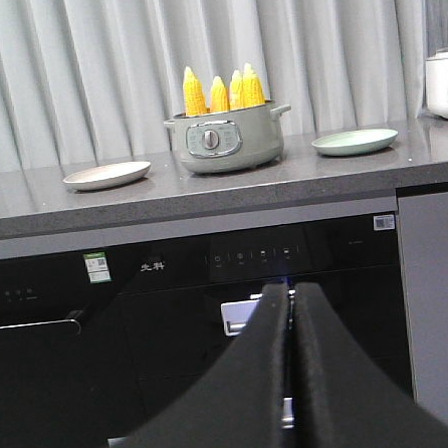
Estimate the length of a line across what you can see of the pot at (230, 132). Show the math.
Real size: about 12.2 cm
Endpoints: (227, 112), (236, 169)
Size in the image = sqrt((236 - 227)^2 + (169 - 112)^2) = 58 px
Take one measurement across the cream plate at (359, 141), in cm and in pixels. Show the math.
Real size: about 18.2 cm
Endpoints: (314, 148), (396, 137)
Size in the image = sqrt((396 - 314)^2 + (148 - 137)^2) = 83 px
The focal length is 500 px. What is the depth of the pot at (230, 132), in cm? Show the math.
Depth = focal length * real size / size in the image = 500 * 12.2 / 58 = 105.2 cm
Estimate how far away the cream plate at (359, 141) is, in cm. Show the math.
Depth = focal length * real size / size in the image = 500 * 18.2 / 83 = 109.6 cm
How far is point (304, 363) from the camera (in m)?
0.090
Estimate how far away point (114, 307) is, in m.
1.061
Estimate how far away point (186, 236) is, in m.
1.007
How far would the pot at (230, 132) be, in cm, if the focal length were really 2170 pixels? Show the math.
Depth = focal length * real size / size in the image = 2170 * 12.2 / 58 = 456.4 cm
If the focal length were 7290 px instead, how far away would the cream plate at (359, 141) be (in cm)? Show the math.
Depth = focal length * real size / size in the image = 7290 * 18.2 / 83 = 1598.5 cm
